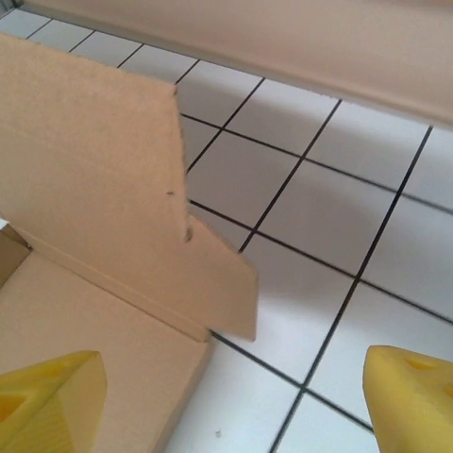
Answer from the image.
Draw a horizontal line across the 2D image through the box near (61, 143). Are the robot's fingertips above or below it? Below
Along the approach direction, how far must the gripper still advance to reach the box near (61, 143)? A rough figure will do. Approx. 3 in
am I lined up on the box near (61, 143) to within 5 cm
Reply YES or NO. NO
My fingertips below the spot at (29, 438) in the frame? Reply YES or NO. NO
